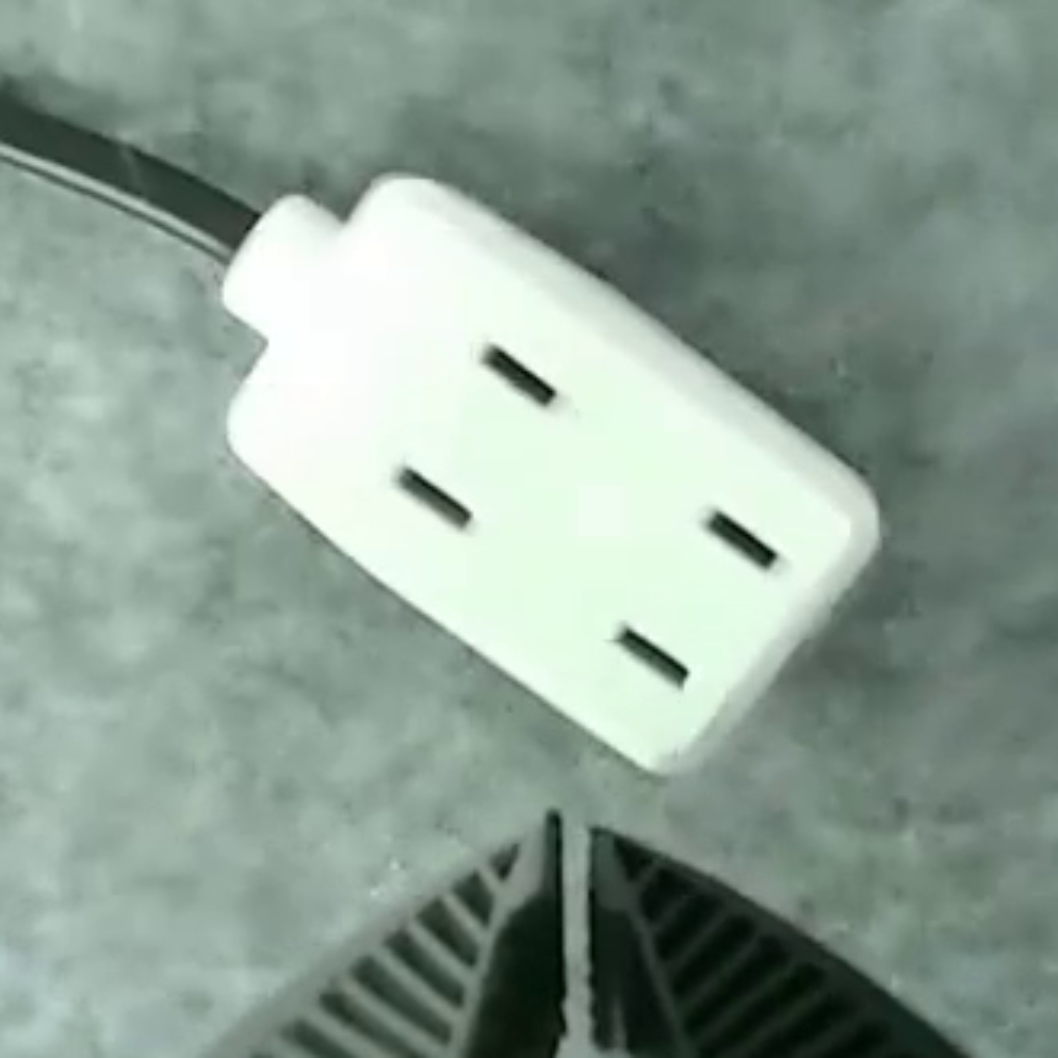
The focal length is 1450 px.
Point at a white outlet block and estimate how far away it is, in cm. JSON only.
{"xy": [551, 516], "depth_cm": 11.1}
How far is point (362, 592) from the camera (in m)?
0.127
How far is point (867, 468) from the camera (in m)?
0.117
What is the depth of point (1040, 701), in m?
0.123
